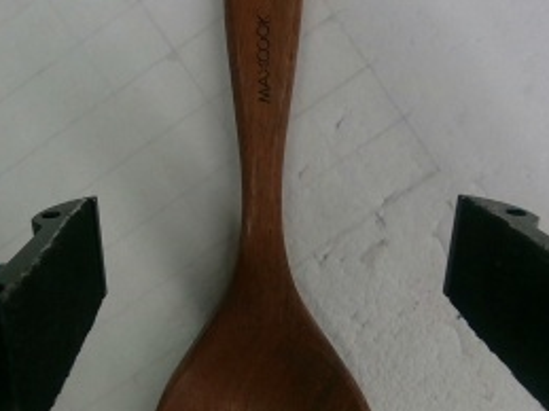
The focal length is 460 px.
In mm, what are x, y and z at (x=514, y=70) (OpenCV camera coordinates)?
(75, -42, 153)

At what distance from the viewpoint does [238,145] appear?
14.8 centimetres

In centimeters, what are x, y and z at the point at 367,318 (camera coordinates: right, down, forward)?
(3.0, 3.7, 15.3)

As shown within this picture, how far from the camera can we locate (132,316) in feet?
0.483

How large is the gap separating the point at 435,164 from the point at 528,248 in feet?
0.245

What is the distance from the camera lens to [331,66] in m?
0.148

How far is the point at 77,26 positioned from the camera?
0.142 metres

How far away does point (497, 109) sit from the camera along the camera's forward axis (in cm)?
15.3

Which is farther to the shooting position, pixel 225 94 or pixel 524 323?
pixel 225 94

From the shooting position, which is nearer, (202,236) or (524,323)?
(524,323)

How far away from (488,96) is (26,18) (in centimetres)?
15.0

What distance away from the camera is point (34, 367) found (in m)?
0.063

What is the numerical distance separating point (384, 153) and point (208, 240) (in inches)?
2.47

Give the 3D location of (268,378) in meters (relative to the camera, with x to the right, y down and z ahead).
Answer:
(-0.002, 0.052, 0.138)

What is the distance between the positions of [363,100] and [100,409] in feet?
0.436

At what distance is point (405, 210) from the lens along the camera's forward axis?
15.2 cm

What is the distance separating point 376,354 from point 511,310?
7.5 cm

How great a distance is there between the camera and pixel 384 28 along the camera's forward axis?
0.149 meters

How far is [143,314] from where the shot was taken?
148 mm
